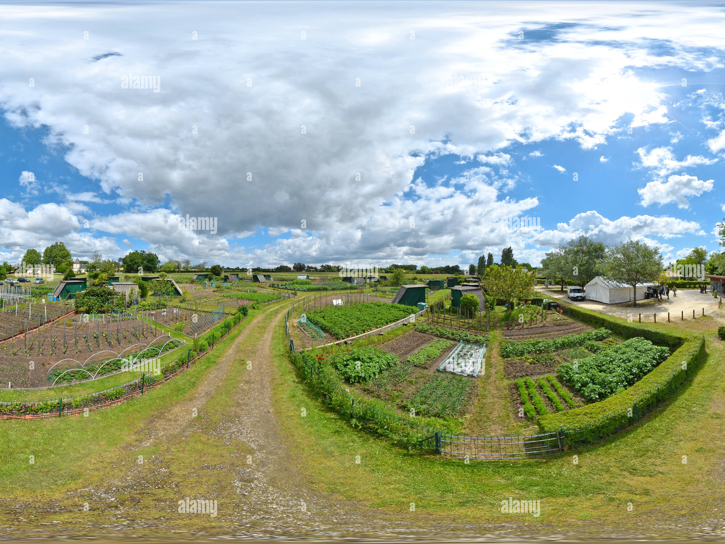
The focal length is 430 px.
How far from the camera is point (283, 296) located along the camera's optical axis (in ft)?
199

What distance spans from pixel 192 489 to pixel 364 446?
5428 mm

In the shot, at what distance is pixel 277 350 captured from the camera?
26.5m

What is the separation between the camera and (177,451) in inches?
534

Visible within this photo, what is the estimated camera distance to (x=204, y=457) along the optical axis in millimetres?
13222

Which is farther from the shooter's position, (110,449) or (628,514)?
(110,449)

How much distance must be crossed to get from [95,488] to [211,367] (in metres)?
11.3

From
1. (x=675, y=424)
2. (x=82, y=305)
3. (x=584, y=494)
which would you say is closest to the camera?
(x=584, y=494)

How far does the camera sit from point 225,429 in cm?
1538

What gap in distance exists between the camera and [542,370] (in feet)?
77.4

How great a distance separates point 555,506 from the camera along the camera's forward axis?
10.3 meters

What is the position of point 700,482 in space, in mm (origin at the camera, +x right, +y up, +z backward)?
(9633, -6020, -12287)

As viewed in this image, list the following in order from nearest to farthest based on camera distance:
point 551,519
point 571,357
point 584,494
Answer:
point 551,519 → point 584,494 → point 571,357

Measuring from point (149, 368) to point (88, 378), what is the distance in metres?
2.60

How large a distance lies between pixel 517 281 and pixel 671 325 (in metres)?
12.9

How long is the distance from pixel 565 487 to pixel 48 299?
55.9 metres

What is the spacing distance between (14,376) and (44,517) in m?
12.9

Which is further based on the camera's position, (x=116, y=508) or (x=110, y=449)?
(x=110, y=449)

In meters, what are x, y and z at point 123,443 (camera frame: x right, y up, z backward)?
(-7.91, -5.66, -14.04)

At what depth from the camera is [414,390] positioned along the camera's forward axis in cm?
2033

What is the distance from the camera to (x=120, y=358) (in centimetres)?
2211

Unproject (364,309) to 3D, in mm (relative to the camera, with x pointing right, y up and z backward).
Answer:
(168, -3558, -40626)
